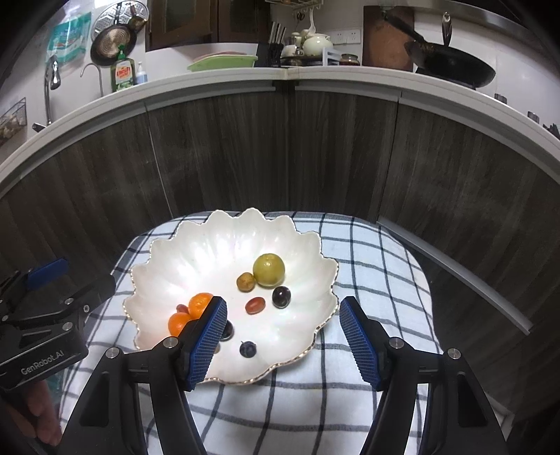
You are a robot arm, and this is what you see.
1. hey which is further back, the yellow-green round fruit at pixel (269, 269) or the white scalloped bowl
The white scalloped bowl
2. In the actual world, the white scalloped bowl at pixel (205, 258) is how far from the yellow-green round fruit at pixel (269, 269)? Give it in cm. Round it.
12cm
3. open gripper how much for the yellow-green round fruit at pixel (269, 269)? Give it in cm. Round it.
4cm
